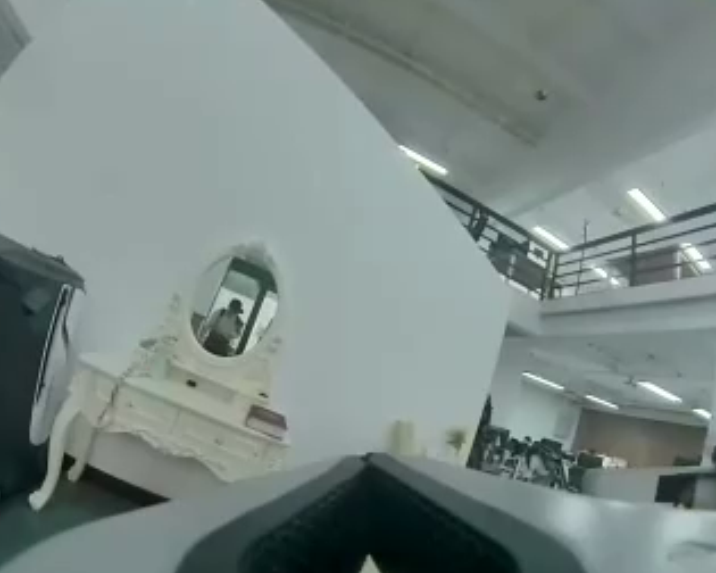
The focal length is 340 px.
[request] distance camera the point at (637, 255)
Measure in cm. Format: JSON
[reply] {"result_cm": 332.1}
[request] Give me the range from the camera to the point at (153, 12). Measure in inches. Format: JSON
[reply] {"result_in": 71.4}
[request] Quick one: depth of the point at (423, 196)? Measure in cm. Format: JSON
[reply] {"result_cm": 222.1}
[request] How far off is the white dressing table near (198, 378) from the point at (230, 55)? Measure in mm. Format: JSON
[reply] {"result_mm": 2016}
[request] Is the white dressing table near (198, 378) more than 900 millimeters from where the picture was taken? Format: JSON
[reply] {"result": true}
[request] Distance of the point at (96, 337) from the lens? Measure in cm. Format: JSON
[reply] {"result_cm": 152.9}
